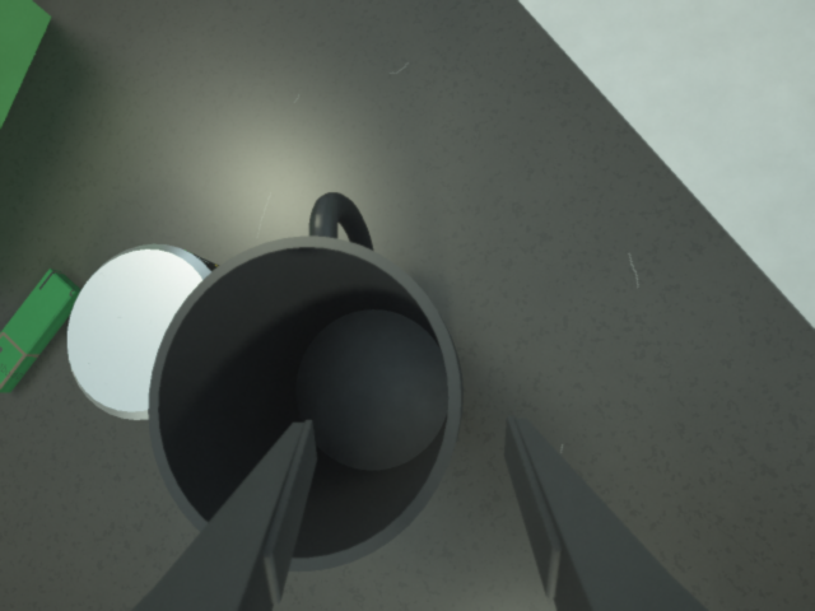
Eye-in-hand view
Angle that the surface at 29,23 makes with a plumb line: 0°
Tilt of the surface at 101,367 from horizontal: 0°
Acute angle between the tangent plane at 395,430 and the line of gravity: 90°
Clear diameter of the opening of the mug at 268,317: 3.5 inches
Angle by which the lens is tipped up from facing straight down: 13°
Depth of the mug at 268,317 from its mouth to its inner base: 3.7 inches
